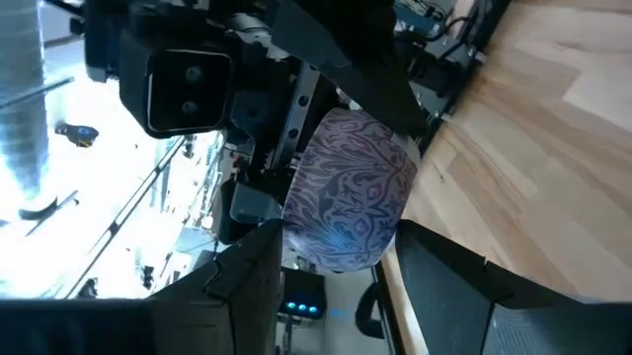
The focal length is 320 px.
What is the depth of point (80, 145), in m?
3.243
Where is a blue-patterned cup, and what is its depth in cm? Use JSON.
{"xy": [352, 182], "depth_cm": 10.6}
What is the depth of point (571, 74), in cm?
35.1
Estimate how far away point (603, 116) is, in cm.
30.2
